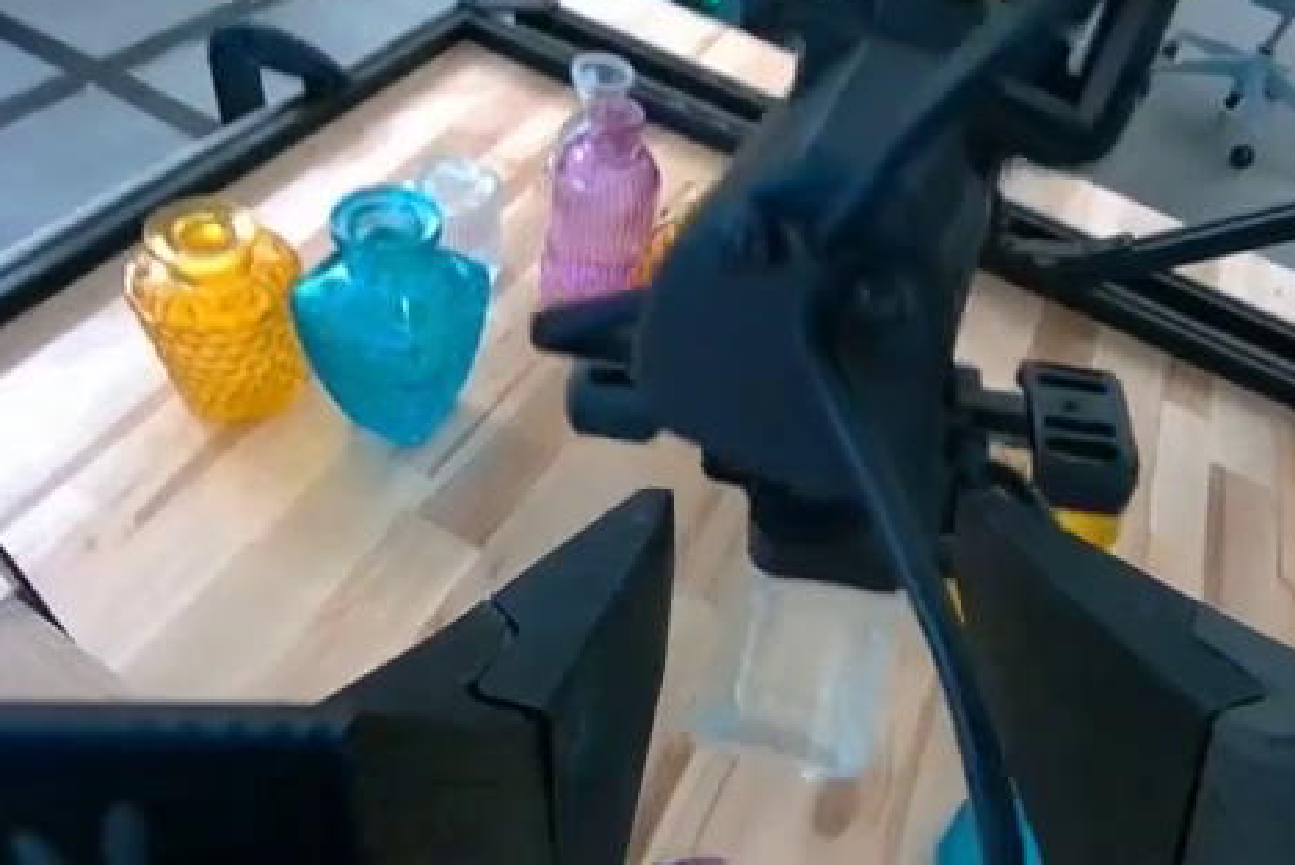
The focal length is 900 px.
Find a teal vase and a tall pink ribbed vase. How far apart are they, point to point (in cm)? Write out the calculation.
Teal vase: pixel (393, 297), depth ≈ 39.2 cm
Tall pink ribbed vase: pixel (608, 172), depth ≈ 49.3 cm
Offset in the image plane ≈ 11.1 cm
Depth offset = 49.3 − 39.2 = 10.1 cm
Total distance = √(offset in the image plane² + depth offset²) = √(11.1² + 10.1²) = 15.0 cm
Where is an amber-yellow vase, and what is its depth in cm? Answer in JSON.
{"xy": [216, 269], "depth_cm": 39.3}
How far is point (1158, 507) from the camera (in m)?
0.547
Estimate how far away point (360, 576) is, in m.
0.410
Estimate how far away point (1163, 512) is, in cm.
54.4
